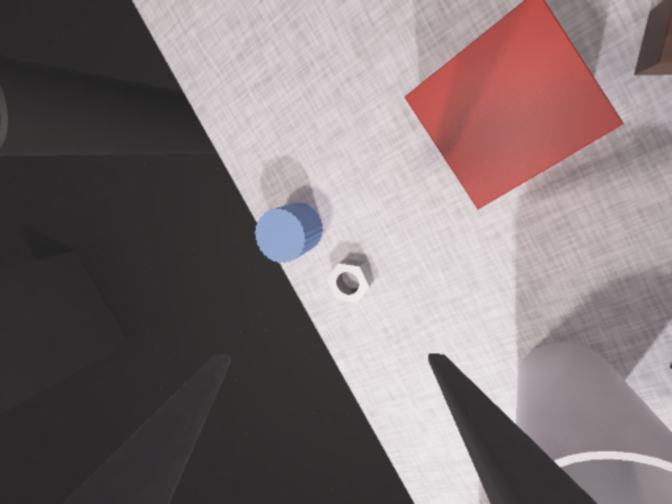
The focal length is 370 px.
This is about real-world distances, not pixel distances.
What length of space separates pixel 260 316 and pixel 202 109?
3.636 feet

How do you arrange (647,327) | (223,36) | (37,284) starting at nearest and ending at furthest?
(647,327), (223,36), (37,284)

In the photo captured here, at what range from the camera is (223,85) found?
0.26 meters

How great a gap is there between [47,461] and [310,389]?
6.062 ft

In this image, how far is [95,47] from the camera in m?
1.27

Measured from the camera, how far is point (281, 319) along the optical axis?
128.3 cm

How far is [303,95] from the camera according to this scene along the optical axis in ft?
0.79

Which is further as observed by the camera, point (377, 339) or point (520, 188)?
point (377, 339)

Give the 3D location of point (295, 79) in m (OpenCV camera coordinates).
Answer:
(-0.026, -0.111, 0.239)

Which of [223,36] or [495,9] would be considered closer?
[495,9]

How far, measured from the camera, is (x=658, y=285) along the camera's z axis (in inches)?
7.84

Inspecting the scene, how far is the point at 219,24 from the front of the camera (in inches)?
9.75

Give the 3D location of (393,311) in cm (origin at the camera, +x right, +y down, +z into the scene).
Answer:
(3.9, 4.1, 25.6)

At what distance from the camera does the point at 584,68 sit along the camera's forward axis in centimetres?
13.9

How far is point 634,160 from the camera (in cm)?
18.9

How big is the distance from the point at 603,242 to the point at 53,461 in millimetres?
2795

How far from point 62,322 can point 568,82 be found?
1.72m
